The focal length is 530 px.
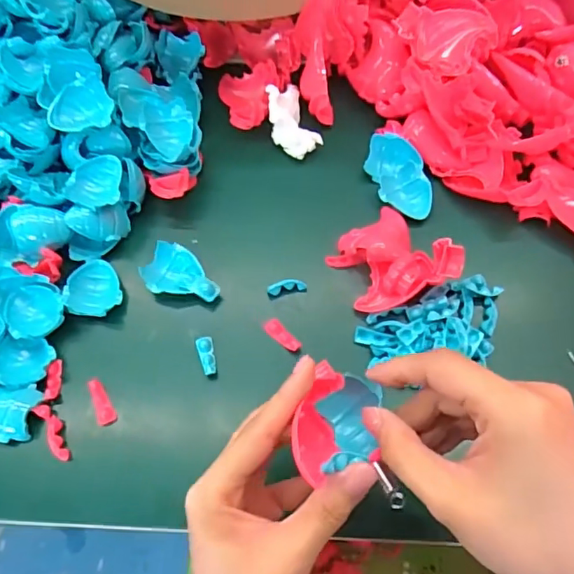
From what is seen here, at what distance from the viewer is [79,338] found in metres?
0.375

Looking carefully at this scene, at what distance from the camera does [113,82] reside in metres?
0.433

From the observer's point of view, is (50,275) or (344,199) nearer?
(50,275)

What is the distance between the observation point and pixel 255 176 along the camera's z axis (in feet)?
1.445

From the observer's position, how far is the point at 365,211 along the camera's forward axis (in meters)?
0.428

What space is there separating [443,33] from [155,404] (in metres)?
0.354

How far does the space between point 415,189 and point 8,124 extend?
1.037 feet

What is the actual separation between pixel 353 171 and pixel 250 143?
8.9cm

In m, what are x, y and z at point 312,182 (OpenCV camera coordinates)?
(0.021, -0.087, 0.439)

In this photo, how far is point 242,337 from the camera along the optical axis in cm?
37.5

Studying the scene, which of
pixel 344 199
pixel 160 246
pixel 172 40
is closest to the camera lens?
pixel 160 246

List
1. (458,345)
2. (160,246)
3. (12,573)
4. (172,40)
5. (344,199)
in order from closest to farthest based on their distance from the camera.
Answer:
(458,345)
(160,246)
(344,199)
(172,40)
(12,573)

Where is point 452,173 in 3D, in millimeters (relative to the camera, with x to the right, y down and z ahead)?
(132, -91, 421)

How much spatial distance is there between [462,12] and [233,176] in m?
0.219

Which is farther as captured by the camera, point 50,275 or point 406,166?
point 406,166

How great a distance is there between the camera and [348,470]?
0.235m

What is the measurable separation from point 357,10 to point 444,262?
0.735 ft

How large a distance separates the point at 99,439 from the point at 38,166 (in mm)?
214

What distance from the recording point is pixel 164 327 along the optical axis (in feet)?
1.259

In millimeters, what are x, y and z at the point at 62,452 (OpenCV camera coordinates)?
(-144, 106, 339)

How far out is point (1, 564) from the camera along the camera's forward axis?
0.976 metres

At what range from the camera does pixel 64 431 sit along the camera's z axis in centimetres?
34.7

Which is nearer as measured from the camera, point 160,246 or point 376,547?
point 160,246
